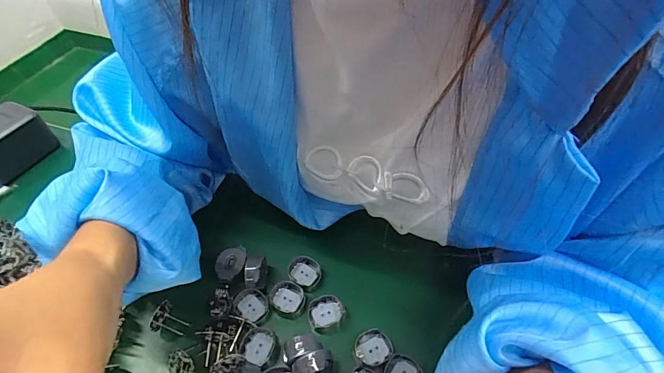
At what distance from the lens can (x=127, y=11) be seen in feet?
0.760

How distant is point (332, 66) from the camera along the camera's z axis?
0.204 meters

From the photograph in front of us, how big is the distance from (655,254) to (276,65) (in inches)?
8.25

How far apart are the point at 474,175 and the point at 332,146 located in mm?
89

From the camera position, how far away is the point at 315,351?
0.269 m

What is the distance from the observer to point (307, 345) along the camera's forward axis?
0.273 metres

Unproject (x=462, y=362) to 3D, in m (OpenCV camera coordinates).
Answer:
(0.055, 0.075, 0.163)

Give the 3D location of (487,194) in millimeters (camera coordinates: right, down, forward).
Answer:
(82, 4, 202)

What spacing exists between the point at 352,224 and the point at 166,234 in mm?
185

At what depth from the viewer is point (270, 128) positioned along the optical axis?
0.788ft

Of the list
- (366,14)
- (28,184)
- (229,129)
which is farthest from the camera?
(28,184)

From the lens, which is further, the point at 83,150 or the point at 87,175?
the point at 83,150

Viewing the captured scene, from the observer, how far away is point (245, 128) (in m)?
0.255

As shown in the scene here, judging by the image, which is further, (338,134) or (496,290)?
(338,134)

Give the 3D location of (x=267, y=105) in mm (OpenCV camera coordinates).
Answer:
(-39, -49, 231)

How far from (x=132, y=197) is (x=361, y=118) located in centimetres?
13.5

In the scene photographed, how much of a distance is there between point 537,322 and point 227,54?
0.664 ft

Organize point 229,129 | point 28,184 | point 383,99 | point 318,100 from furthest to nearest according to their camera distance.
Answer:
1. point 28,184
2. point 229,129
3. point 318,100
4. point 383,99

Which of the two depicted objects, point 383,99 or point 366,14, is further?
point 383,99

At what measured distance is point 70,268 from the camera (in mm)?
155

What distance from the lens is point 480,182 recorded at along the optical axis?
20.0cm

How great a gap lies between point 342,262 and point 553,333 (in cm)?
21.1

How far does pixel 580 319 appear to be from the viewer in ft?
0.472
